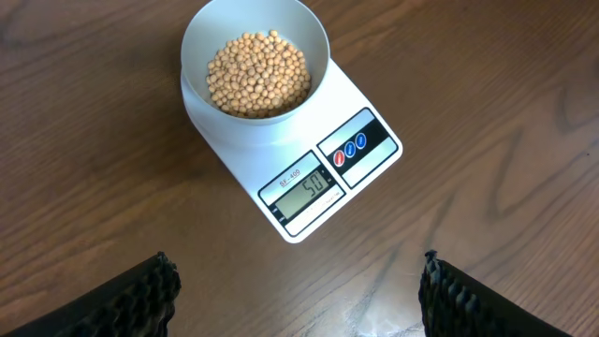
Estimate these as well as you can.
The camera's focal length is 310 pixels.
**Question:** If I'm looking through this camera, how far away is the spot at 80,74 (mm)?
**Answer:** 318 millimetres

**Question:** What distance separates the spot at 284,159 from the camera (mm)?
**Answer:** 291 millimetres

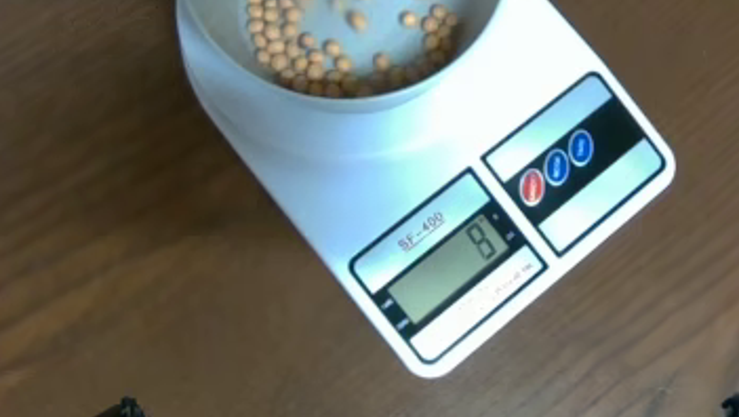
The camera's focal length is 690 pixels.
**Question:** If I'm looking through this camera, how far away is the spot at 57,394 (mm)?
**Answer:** 303 millimetres

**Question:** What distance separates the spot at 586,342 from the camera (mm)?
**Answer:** 296 millimetres

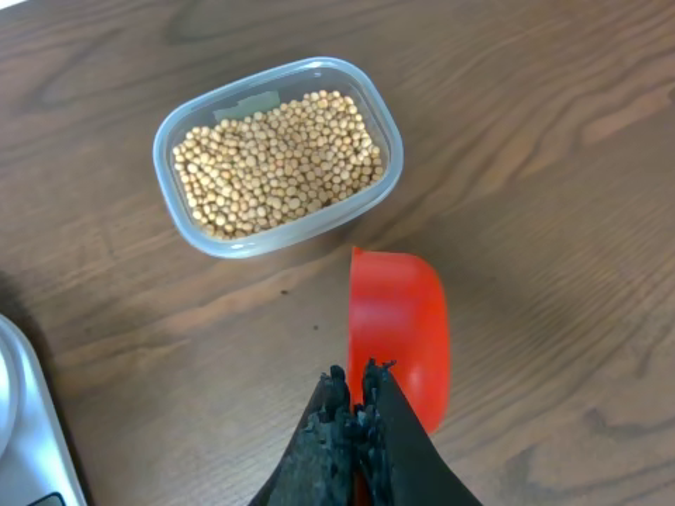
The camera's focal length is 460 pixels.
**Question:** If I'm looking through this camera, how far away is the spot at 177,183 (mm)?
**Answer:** 305 millimetres

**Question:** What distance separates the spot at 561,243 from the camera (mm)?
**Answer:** 364 millimetres

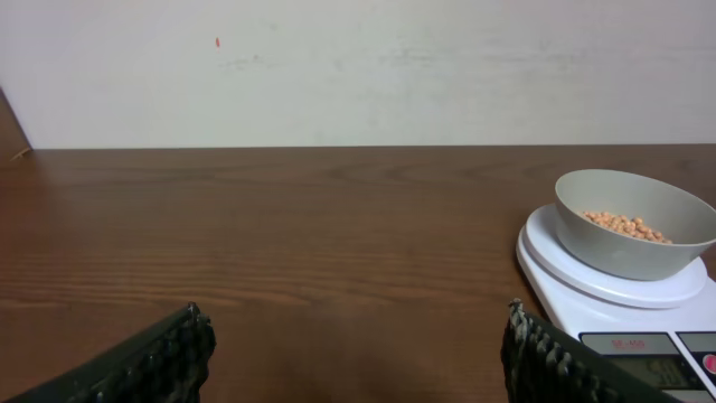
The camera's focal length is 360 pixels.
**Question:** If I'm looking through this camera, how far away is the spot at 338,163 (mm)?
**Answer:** 555 millimetres

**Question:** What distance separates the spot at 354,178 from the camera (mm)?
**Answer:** 512 millimetres

